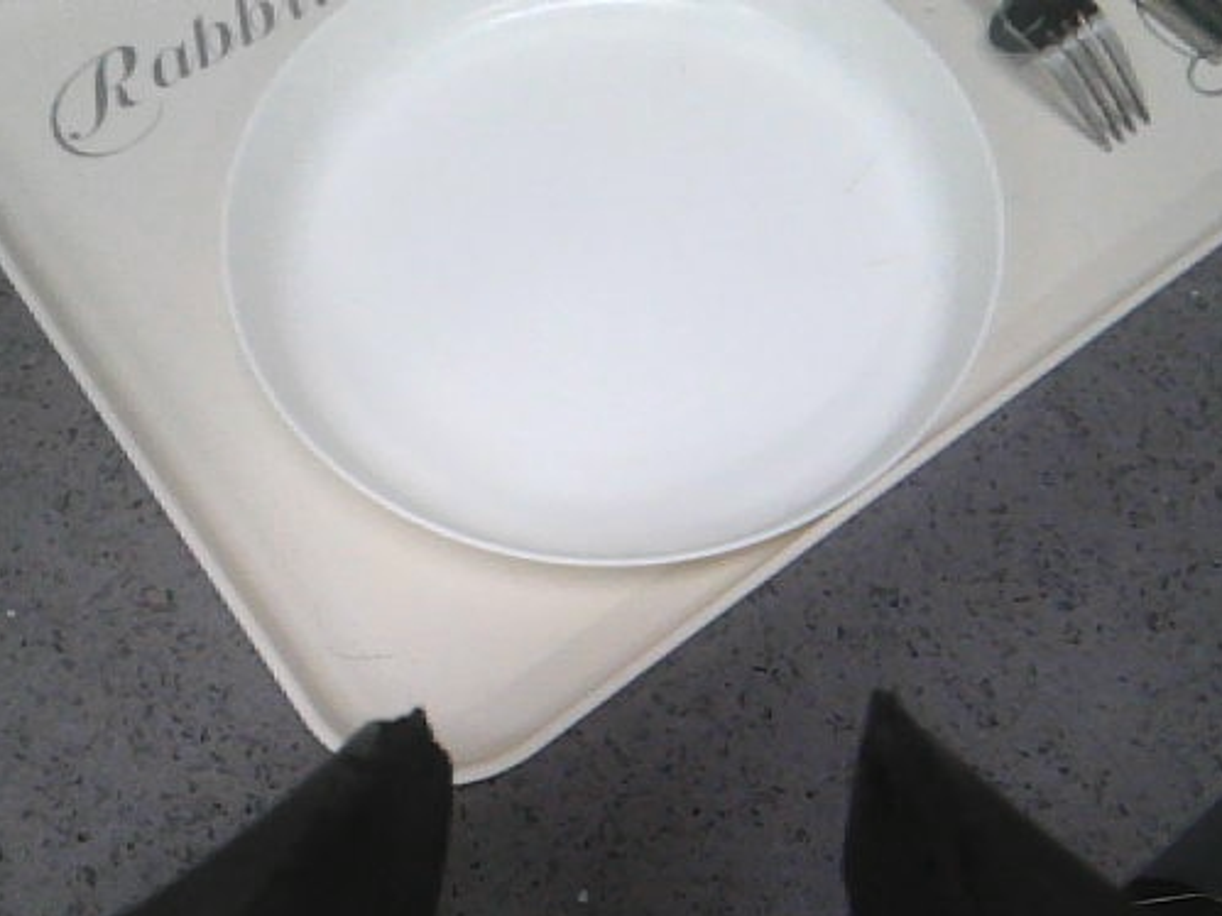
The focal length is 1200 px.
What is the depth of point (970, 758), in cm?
26.4
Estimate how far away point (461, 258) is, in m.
0.31
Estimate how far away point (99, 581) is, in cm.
27.7
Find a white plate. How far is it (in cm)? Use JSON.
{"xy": [606, 280], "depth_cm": 30.5}
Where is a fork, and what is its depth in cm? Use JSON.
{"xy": [1100, 86], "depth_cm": 32.9}
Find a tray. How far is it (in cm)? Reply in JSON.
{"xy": [77, 123], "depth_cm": 32.7}
